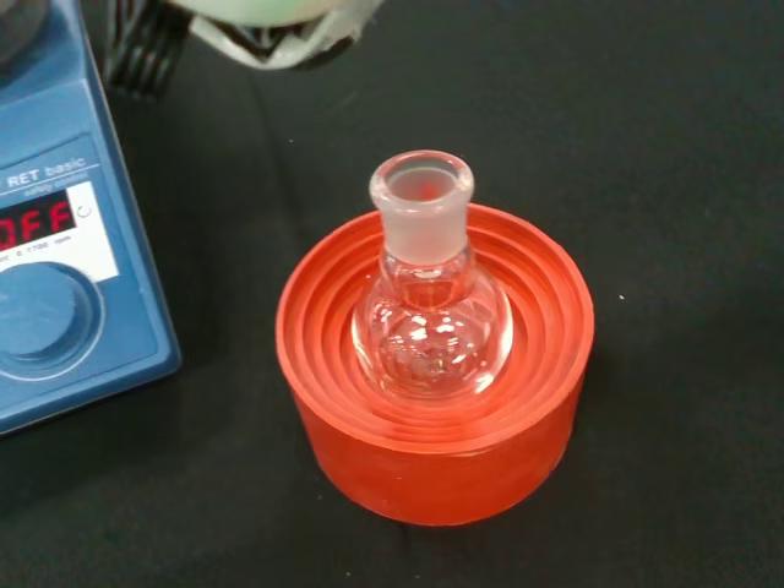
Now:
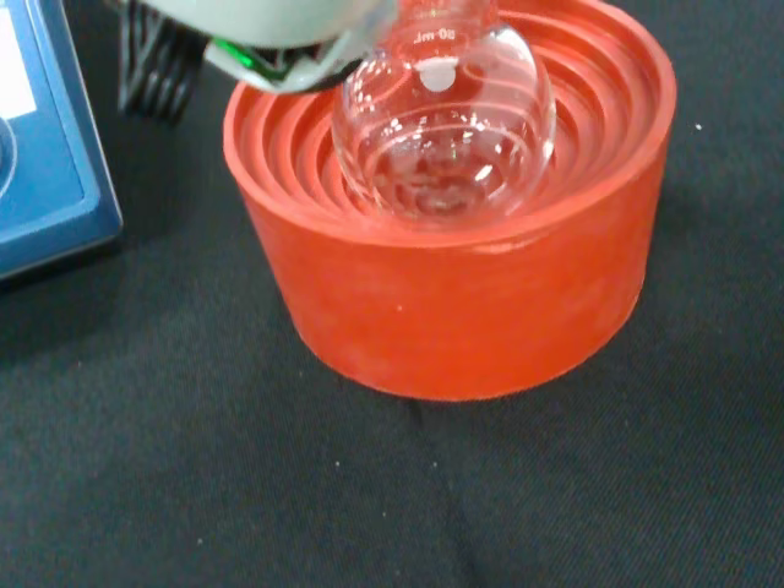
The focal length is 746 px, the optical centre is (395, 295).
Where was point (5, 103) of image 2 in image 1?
[92, 268]
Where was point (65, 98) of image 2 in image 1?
[139, 265]
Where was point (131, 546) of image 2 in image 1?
out of view
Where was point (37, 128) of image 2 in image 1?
[118, 288]
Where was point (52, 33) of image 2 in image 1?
[124, 203]
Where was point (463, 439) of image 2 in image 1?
[438, 557]
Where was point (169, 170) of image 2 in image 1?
[210, 301]
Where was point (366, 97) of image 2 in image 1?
[379, 318]
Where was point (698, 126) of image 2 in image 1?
[621, 297]
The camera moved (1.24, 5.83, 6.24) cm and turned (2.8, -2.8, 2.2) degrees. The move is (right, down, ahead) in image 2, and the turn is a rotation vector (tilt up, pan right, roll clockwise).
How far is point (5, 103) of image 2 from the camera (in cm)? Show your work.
Same point in image 1: (92, 268)
Lens distortion: small
Without the rotation = (92, 268) rotated by (-2.8, 2.8, -2.2) degrees = (134, 315)
Shift in y = 315 - 103 = 212 px
Pixels from centre = 315 - 295 = 20 px
Depth = (focal length · move down - pixels from centre · move ahead) / shift = (746 · 5.83 - 20 · 6.24) / 212 = (4349.18 - 124.8) / 212 = 4224.38 / 212 = 19.9 cm
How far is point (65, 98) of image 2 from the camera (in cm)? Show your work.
Same point in image 1: (139, 265)
Lens distortion: small
Without the rotation = (139, 265) rotated by (-2.8, 2.8, -2.2) degrees = (179, 311)
Shift in y = 311 - 98 = 213 px
Pixels from centre = 311 - 295 = 16 px
Depth = (focal length · move down - pixels from centre · move ahead) / shift = (746 · 5.83 - 16 · 6.24) / 213 = (4349.18 - 99.84) / 213 = 4249.34 / 213 = 19.9 cm
